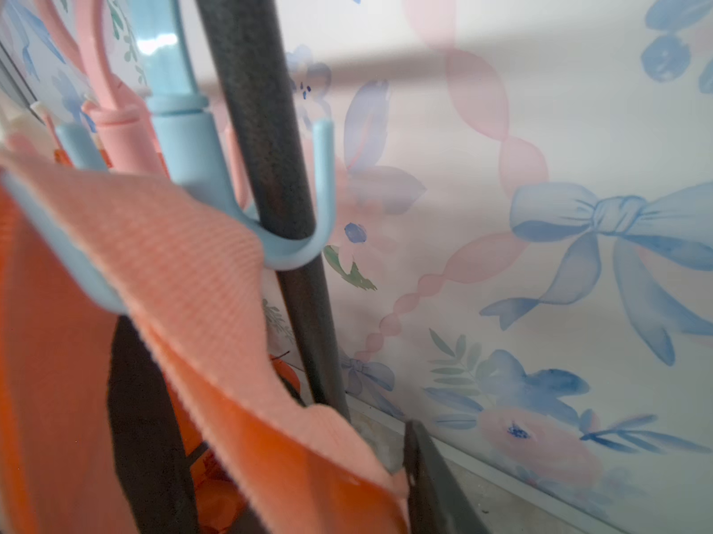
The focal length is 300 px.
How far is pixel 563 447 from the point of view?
37.1 cm

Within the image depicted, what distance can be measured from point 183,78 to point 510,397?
432mm

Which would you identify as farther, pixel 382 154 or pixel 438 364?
pixel 438 364

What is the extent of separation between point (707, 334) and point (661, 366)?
0.046 meters

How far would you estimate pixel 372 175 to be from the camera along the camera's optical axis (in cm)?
31.4

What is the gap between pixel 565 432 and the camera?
35.6 centimetres

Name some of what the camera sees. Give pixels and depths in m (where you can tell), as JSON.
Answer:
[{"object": "peach strap", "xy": [148, 258]}, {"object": "blue hook", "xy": [186, 152], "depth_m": 0.067}]

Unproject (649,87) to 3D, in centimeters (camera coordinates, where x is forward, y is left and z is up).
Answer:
(17.8, -17.9, 10.2)

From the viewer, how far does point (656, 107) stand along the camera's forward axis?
0.181 meters

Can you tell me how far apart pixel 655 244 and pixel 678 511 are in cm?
32.4

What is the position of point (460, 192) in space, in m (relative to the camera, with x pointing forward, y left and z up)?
(0.273, -0.096, 0.064)

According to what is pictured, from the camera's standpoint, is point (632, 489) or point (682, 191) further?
point (632, 489)

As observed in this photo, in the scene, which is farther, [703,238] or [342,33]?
[342,33]

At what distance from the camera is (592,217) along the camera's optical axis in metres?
0.228

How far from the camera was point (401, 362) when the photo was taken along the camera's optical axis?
0.456m

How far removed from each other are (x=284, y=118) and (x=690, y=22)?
0.235 meters

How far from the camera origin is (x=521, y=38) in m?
0.198

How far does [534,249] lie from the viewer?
0.868 feet
